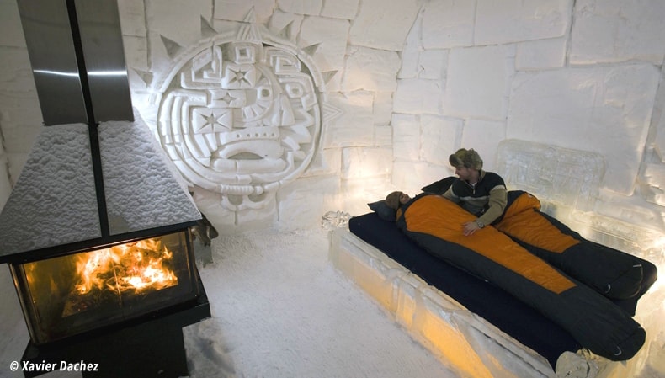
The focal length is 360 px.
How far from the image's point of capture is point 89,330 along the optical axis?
5.01ft

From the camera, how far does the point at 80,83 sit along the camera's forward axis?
1.50 meters

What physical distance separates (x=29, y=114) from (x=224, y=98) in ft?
4.37

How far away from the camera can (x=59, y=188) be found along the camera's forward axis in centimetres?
141

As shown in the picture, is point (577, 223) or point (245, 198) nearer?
point (577, 223)

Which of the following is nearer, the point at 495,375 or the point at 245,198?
the point at 495,375

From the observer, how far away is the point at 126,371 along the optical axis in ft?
5.51

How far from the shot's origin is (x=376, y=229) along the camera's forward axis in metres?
2.66

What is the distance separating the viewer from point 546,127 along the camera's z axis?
2.72 metres

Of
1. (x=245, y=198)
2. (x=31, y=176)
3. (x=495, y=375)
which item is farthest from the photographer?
(x=245, y=198)

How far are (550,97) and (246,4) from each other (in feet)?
8.18

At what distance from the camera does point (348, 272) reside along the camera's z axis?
2.77 m

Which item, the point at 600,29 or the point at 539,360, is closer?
the point at 539,360

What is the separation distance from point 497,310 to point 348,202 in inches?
94.0

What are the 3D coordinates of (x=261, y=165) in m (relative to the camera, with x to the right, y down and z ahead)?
(-0.67, -0.22, 3.33)

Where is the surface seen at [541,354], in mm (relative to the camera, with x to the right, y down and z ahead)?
(920, 730, 1564)

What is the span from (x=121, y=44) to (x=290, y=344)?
70.4 inches

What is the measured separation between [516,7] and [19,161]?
384 centimetres

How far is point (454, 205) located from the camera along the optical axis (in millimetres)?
2449

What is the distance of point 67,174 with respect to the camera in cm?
143

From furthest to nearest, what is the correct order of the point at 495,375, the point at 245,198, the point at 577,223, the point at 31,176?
the point at 245,198
the point at 577,223
the point at 495,375
the point at 31,176

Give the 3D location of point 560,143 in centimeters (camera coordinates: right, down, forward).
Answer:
(170, -34, 265)

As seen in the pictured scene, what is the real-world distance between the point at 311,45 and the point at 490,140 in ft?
6.09
